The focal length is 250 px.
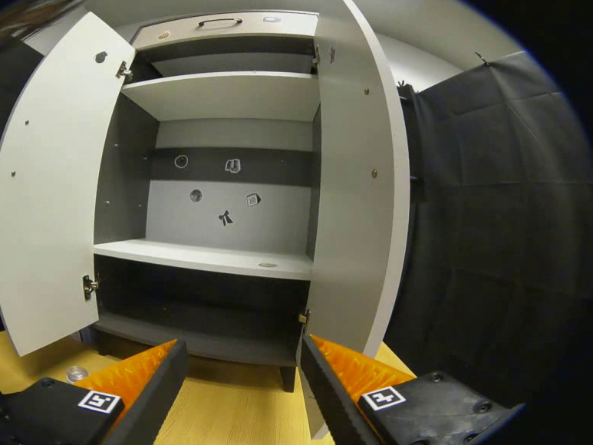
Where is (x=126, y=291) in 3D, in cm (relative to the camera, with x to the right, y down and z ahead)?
(-49.2, 23.6, 57.1)

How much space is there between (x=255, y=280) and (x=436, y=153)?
3.540ft

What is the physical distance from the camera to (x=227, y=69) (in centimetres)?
60.7

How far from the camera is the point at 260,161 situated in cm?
67.4

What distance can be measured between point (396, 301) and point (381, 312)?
3.513 feet

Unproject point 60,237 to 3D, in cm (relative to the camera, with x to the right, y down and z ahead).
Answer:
(-43.8, 2.8, 30.5)

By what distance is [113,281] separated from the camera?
0.507 metres

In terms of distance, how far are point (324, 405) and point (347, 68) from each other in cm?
37.4

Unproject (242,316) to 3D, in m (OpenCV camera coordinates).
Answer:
(-0.154, 0.325, 0.684)

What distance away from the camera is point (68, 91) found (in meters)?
0.240

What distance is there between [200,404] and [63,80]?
0.811m

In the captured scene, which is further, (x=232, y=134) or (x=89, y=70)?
(x=232, y=134)

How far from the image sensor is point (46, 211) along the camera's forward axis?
262 millimetres

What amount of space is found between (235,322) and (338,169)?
0.555 meters

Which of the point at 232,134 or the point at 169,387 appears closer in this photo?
the point at 169,387

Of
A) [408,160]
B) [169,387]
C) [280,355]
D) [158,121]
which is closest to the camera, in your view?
[169,387]

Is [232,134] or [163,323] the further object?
[232,134]

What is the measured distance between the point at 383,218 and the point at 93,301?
62.2cm

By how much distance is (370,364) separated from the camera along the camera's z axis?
3.99 inches

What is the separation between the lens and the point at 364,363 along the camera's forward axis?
10.4 cm

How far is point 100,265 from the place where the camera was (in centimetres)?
44.7

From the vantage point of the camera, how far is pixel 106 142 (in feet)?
1.336

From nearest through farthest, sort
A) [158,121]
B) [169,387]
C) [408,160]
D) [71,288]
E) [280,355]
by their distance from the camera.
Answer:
[169,387] → [408,160] → [71,288] → [280,355] → [158,121]
